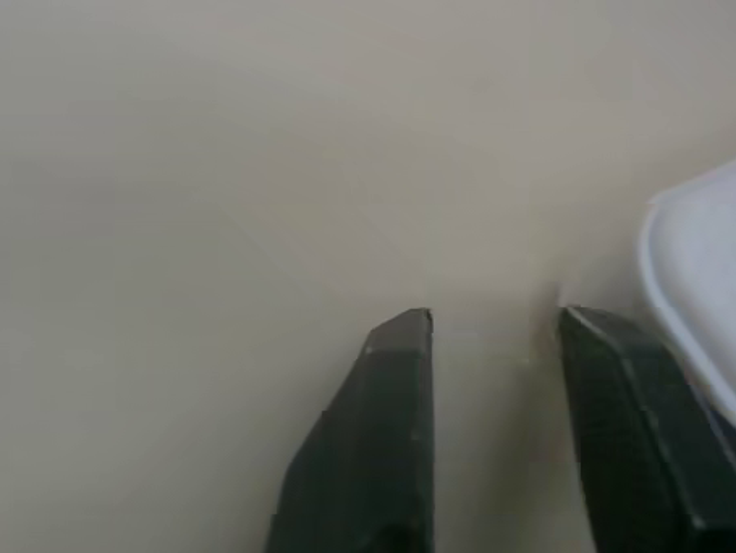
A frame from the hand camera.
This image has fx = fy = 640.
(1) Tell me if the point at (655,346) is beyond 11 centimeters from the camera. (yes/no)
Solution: no
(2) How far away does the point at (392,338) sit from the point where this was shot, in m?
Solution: The camera is separated from the point at (392,338) by 0.080 meters.
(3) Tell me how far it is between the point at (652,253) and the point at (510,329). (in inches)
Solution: Measured in 3D, the distance from the point at (652,253) to the point at (510,329) is 1.0 inches.
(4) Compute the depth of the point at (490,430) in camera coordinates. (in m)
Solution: From the lens, the point at (490,430) is about 0.093 meters away.
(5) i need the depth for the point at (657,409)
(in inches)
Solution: The point at (657,409) lies at roughly 2.5 inches from the camera.
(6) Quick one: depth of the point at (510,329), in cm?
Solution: Measured from the camera, the point at (510,329) is 10.3 centimeters away.
